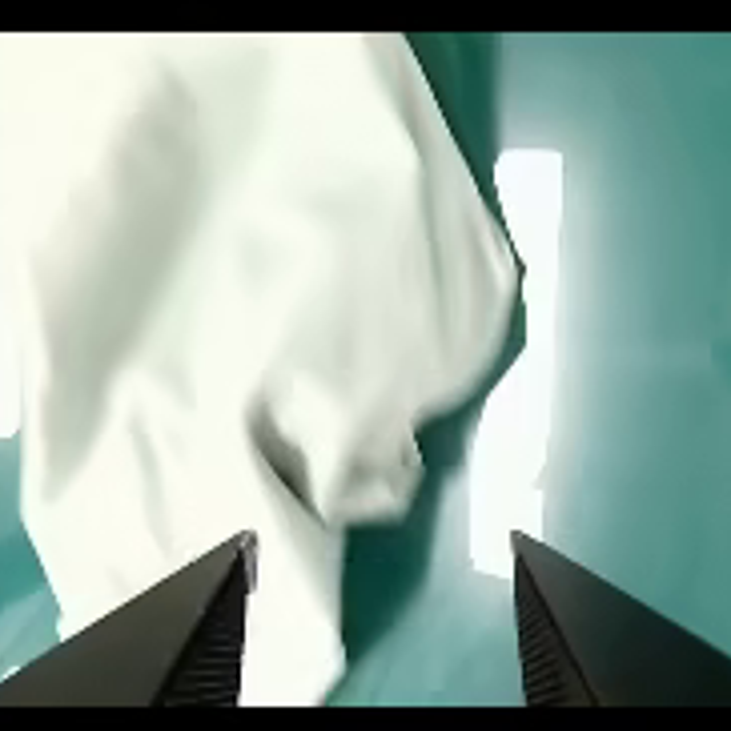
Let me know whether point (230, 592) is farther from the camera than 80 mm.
Yes.

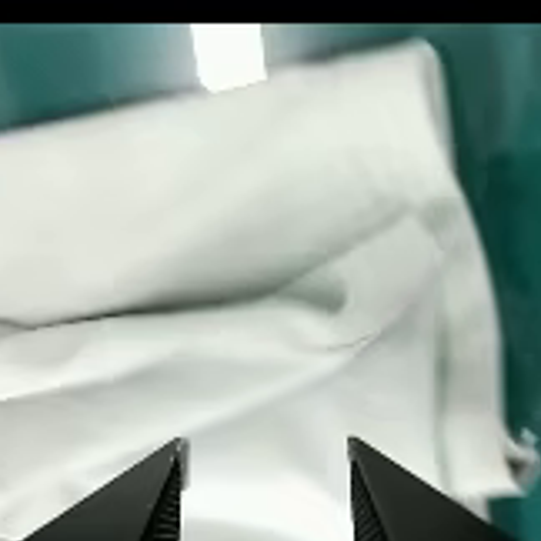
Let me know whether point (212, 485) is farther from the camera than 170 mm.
Yes.

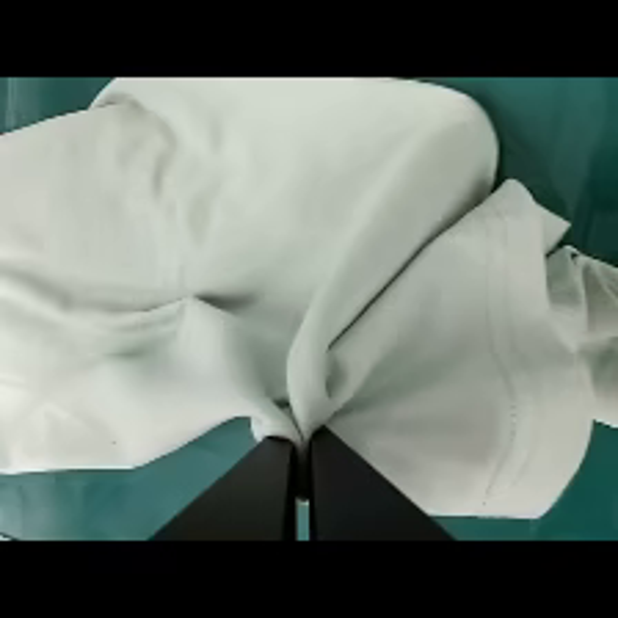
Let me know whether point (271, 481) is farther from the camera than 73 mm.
Yes.

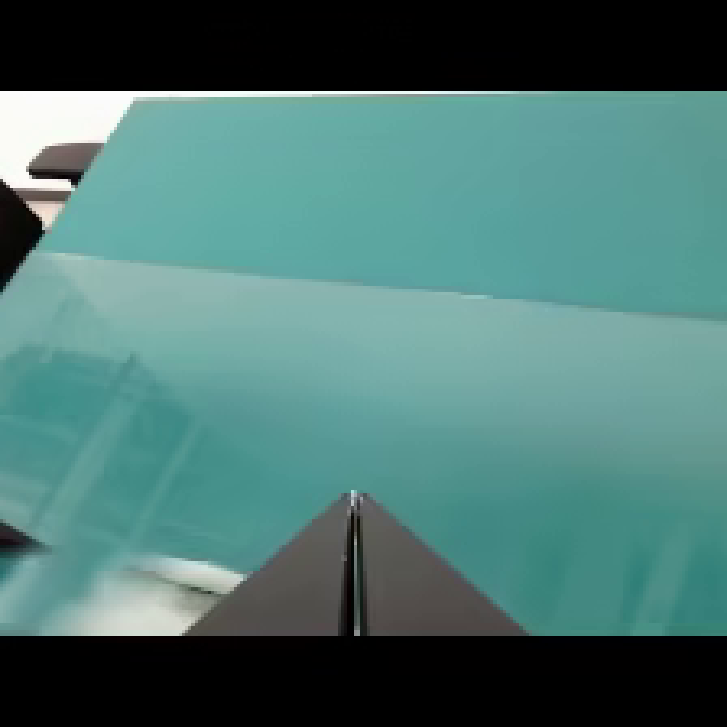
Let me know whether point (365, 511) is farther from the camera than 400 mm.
No.

